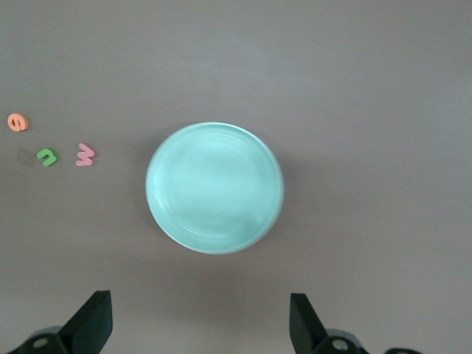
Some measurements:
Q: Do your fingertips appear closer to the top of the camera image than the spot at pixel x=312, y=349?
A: Yes.
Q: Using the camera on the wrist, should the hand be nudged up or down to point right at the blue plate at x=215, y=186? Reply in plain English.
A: Per the wrist feed, pointing the jaws at the blue plate needs a move up.
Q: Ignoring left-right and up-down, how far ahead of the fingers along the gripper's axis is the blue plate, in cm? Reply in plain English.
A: Along the gripper's pointing direction, the blue plate lies ahead of the fingertips by 31.1 cm.
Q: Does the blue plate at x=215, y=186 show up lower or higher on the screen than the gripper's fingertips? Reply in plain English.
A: The blue plate at x=215, y=186 is higher in the camera image.
